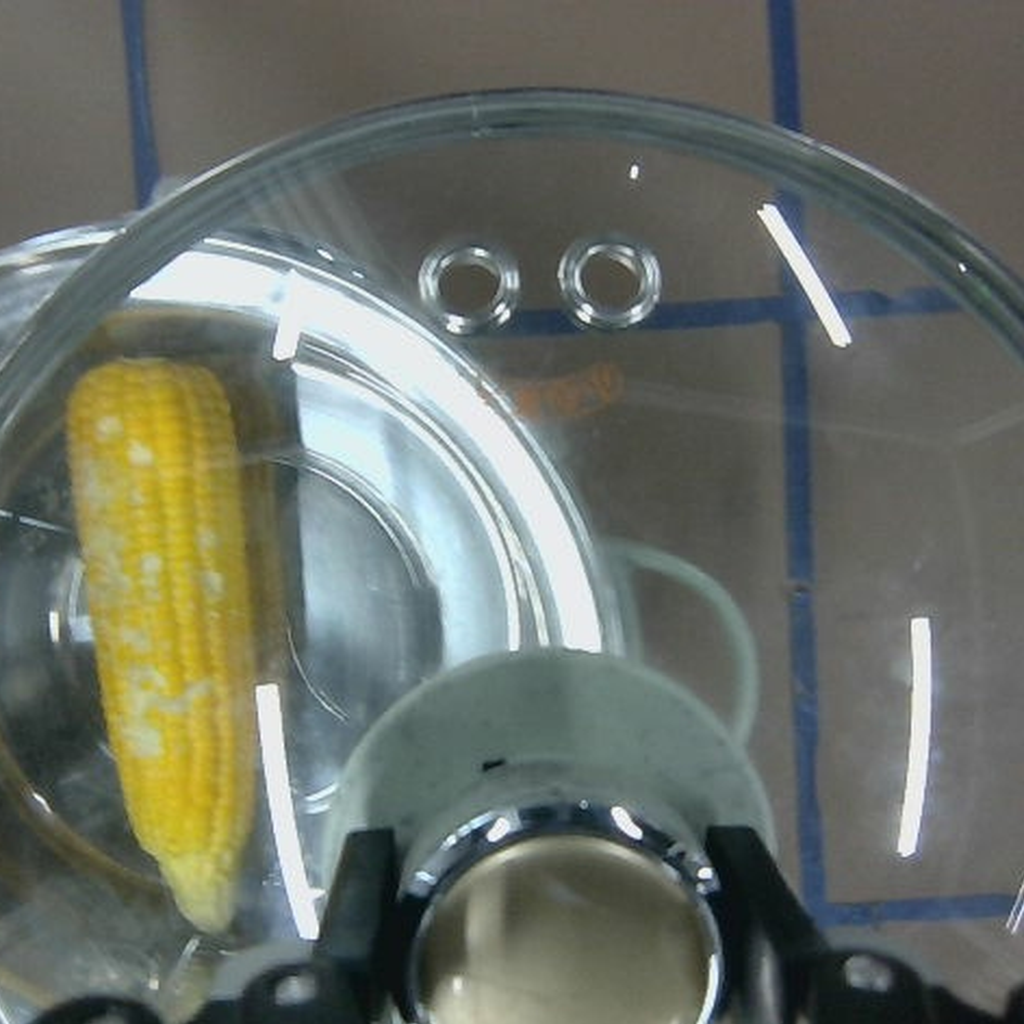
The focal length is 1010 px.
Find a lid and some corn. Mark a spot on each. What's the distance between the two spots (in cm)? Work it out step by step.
Lid: at (628, 378), depth ≈ 38.2 cm
Corn: at (150, 428), depth ≈ 28.4 cm
Offset across the image ≈ 15.2 cm
Depth offset = 38.2 - 28.4 = 9.8 cm
Straight-line distance = √(offset across the image² + depth offset²) = √(15.2² + 9.8²) = 18.1 cm
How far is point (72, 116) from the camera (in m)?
0.383
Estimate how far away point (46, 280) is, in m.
0.264
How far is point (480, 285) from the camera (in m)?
0.367
